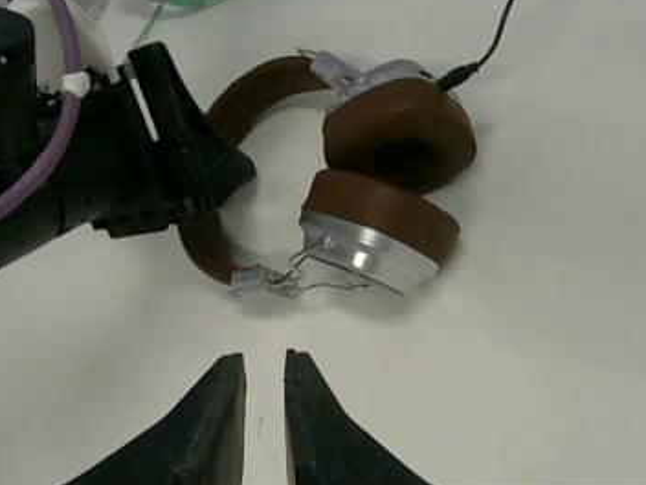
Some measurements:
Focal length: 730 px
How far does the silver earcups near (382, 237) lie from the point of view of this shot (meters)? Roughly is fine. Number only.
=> 0.35
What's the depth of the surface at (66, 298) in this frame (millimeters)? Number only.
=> 563
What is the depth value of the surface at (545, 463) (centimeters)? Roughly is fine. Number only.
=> 33
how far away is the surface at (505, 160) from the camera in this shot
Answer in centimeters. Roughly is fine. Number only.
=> 40
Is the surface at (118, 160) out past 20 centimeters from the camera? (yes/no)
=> yes
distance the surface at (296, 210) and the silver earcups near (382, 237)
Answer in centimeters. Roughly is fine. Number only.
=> 12
